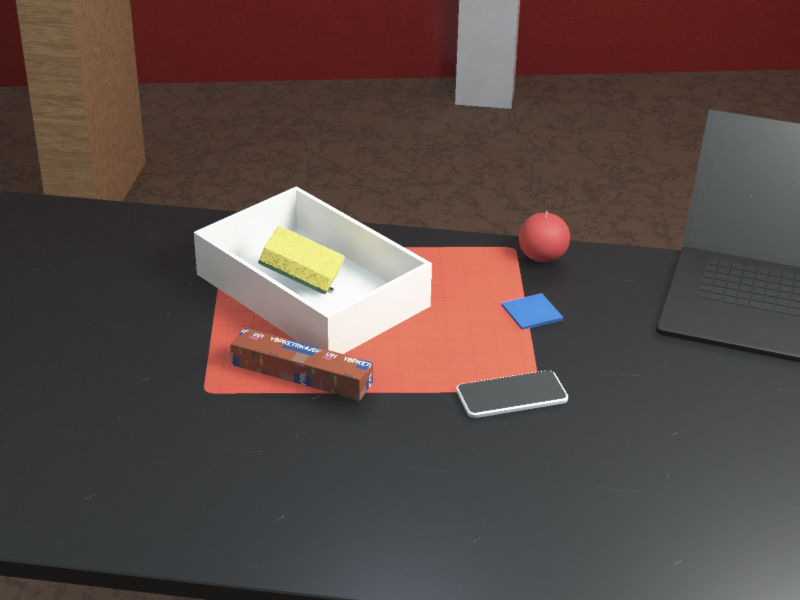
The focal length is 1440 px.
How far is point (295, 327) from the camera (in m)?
2.031
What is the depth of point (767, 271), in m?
2.185
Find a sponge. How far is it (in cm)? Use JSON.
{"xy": [301, 259], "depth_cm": 211.2}
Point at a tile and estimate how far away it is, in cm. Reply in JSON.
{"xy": [532, 311], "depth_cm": 210.0}
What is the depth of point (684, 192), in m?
4.033
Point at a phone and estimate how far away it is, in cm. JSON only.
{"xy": [511, 394], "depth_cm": 193.4}
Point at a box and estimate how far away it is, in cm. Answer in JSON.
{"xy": [302, 363], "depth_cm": 193.7}
